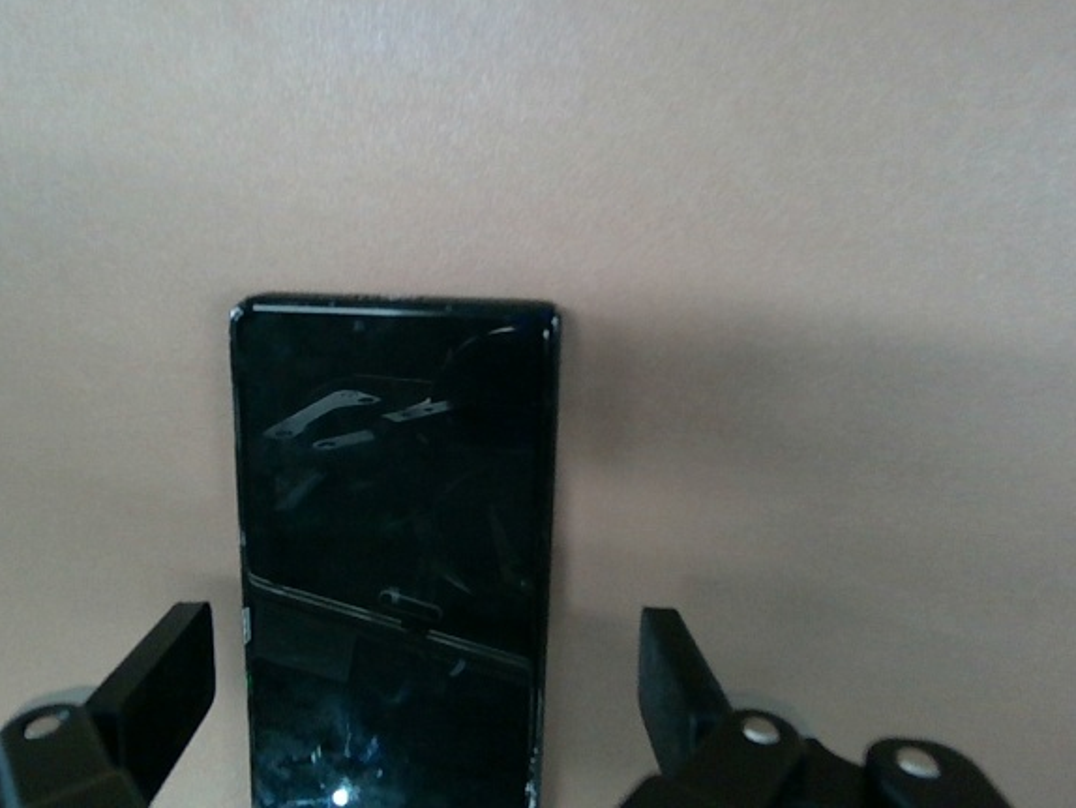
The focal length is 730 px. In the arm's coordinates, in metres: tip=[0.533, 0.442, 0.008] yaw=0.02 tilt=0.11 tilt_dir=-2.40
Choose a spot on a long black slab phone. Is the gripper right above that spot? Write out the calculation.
Long black slab phone: pixel (392, 544)
Going straight down, the gripper lands at: (434, 618)
Gap right in the picture ≈ -0.010 m
Gap up in the picture ≈ 0.018 m
Picture right, in the arm's axes = (cos(yaw), sin(yaw)) = (cos(0.02), sin(0.02)) = (1.000, 0.020)
Picture up, in the arm's axes = (-sin(yaw), cos(yaw)) = (-0.020, 1.000)
Move = gap right * picture right + gap up * picture up = -0.010 * (1.000, 0.020) + 0.018 * (-0.020, 1.000) = (-0.010, 0.018) m
New position = tip + move = (0.533, 0.442) + (-0.010, 0.018) = (0.523, 0.460) m
Distance to move = sqrt((-0.010)^2 + 0.018^2) = 0.021 m
Lined up (within 0.02 m)? 0.021 >= 0.02, so no
